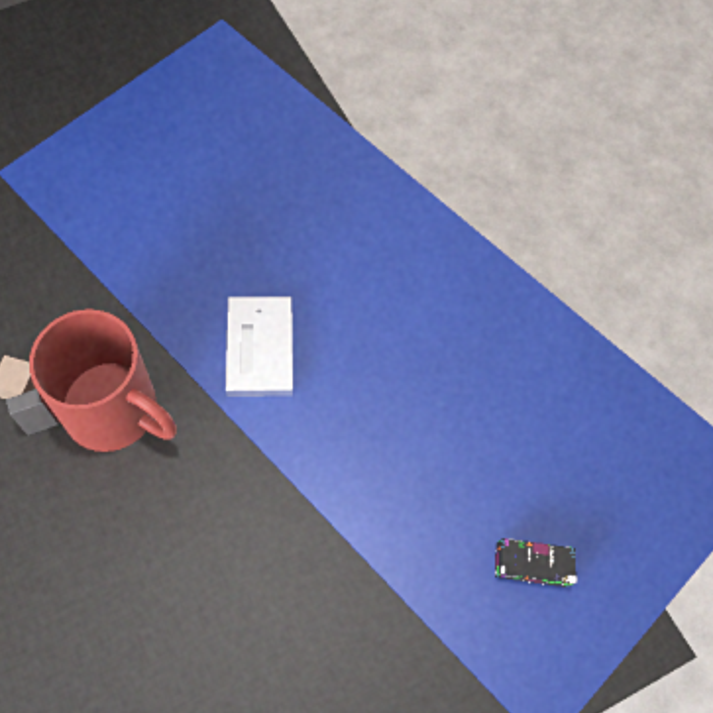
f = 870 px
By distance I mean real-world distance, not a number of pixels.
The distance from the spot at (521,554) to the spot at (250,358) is 27 centimeters.
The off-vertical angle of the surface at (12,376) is 90 degrees.
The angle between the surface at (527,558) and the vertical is 90 degrees.
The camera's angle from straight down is 23 degrees.
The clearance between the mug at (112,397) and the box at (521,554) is 26 centimeters.
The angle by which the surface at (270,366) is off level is 0 degrees.
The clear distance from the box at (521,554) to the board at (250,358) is 20 centimeters.
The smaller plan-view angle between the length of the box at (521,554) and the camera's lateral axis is 6 degrees.
